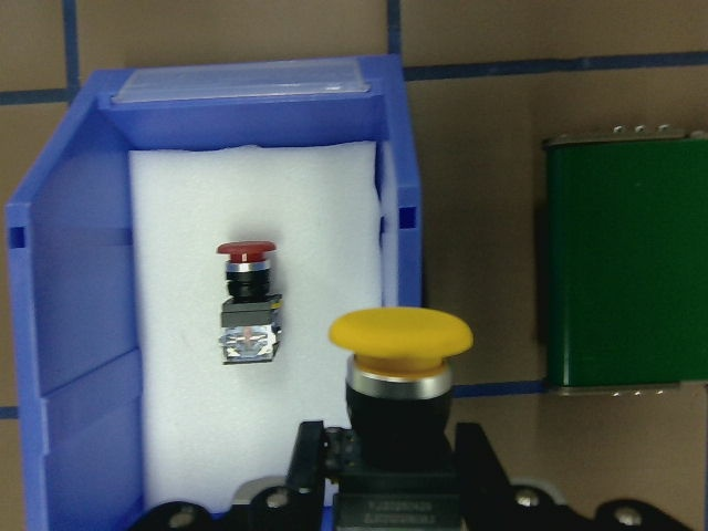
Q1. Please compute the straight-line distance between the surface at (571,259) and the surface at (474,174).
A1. The distance separating the surface at (571,259) and the surface at (474,174) is roughly 10.3 cm.

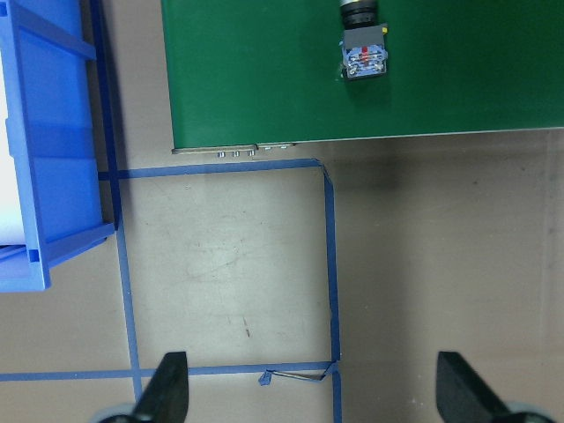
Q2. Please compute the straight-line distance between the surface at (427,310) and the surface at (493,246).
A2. The distance separating the surface at (427,310) and the surface at (493,246) is roughly 10.2 cm.

